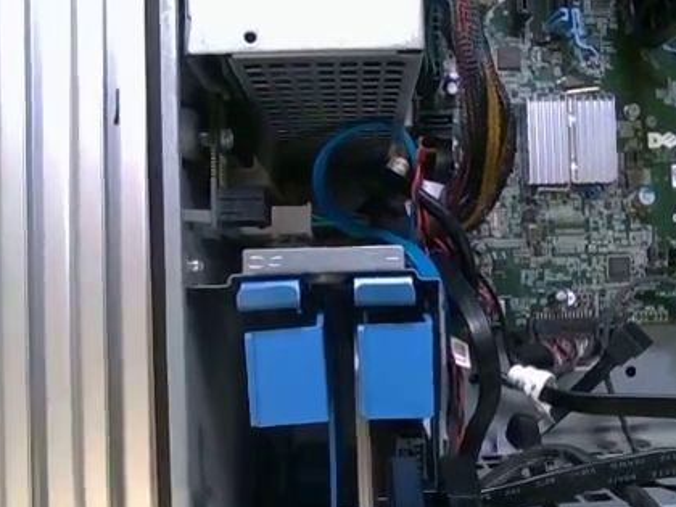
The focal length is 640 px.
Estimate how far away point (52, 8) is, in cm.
32.7
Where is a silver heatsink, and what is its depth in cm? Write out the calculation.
Position in the image: (568, 127)
Edge pixels: (571, 95), (571, 184)
Apparent span = 184 − 95 = 89 px
True span ≈ 4.3 cm
Distance = focal length × true span / apparent span = 640 × 4.3 / 89 = 30.9 cm
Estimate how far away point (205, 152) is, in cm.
19.0
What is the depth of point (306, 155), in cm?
26.1
